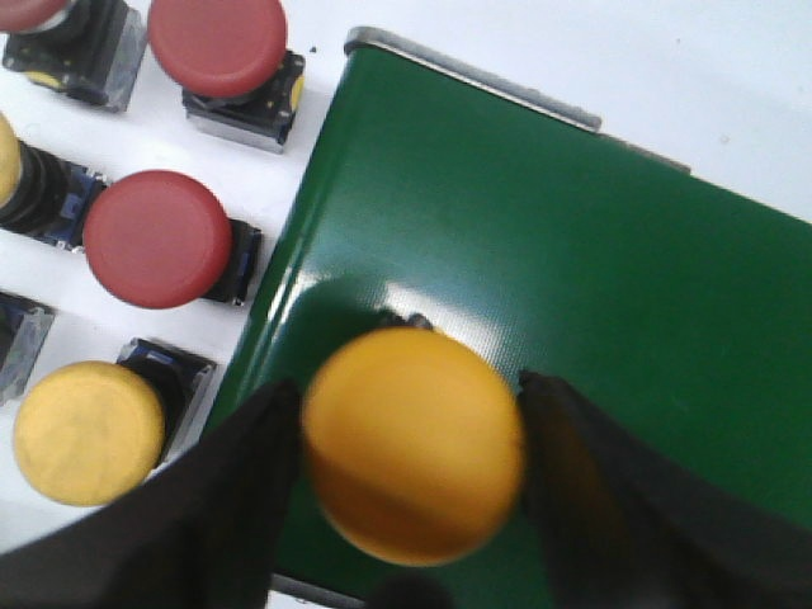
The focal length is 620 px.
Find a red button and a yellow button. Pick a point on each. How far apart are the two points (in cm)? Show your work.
Red button: at (156, 229), depth: about 16.9 cm
Yellow button: at (89, 430), depth: about 16.5 cm
Gap across the image: about 5.6 cm
Depth gap = 16.9 - 16.5 = 0.4 cm
Distance = sqrt(gap across the image^2 + depth gap^2) = sqrt(5.6^2 + 0.4^2) = 5.6 cm
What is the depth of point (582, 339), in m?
0.187
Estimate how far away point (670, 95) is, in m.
0.268
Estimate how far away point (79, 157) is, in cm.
23.9
